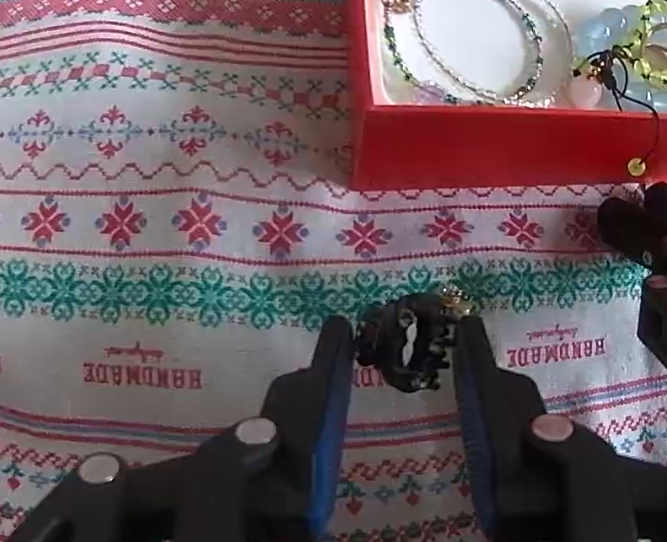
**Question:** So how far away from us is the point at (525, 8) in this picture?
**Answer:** ~16.5 centimetres

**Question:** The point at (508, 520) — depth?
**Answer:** ~6.8 centimetres

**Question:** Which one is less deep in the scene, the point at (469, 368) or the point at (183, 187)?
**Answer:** the point at (469, 368)

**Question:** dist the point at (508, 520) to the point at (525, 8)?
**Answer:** ~17.2 centimetres

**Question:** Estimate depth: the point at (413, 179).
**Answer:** ~17.6 centimetres

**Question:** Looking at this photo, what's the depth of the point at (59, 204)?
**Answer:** ~16.1 centimetres

